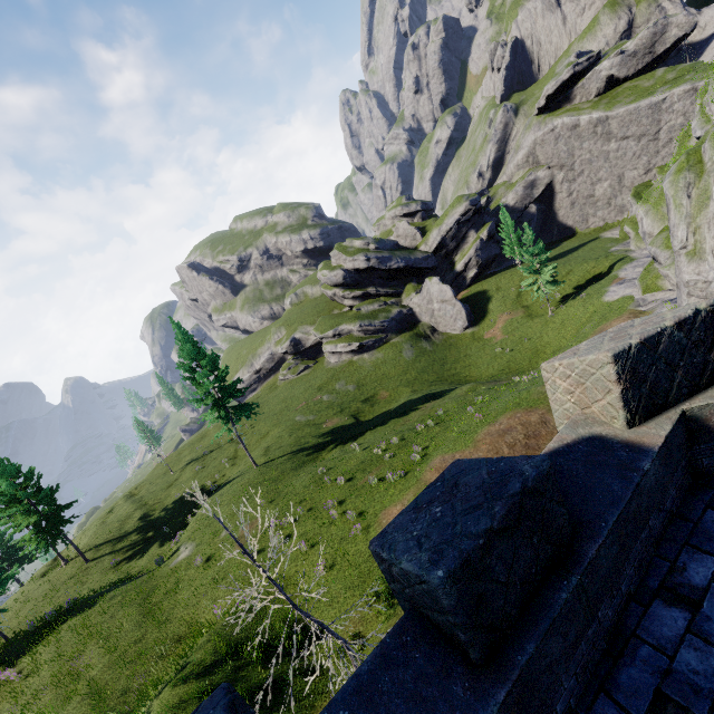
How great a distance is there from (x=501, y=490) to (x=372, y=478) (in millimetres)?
20668

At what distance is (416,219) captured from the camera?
6419cm

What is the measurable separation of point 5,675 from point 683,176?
1915 inches

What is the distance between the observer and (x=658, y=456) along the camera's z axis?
11.6 ft

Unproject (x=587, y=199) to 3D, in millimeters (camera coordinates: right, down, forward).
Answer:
(36299, -24873, 56250)

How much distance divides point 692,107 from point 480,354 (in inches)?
1476

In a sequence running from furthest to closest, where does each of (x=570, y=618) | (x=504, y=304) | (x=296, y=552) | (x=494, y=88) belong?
(x=494, y=88) > (x=504, y=304) > (x=296, y=552) > (x=570, y=618)

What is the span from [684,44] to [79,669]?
90.4m

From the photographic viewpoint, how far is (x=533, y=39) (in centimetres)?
6988

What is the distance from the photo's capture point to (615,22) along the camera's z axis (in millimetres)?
57594

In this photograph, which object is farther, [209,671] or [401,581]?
[209,671]

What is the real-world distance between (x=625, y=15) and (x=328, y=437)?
266 ft

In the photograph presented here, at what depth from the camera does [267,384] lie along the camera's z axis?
206 feet

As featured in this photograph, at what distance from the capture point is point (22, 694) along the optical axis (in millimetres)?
18609

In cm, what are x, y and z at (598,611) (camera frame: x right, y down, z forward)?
(207, 219, 307)

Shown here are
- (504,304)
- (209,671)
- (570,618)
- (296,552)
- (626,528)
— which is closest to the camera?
(570,618)

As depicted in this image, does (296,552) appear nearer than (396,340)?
Yes

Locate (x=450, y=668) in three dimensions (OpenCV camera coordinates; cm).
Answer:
(69, 230, 264)

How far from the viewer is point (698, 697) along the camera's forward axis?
2.72 m

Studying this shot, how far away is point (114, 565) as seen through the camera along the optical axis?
102 ft

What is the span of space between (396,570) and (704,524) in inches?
134

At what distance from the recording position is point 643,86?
1886 inches

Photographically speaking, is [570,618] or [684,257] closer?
[570,618]
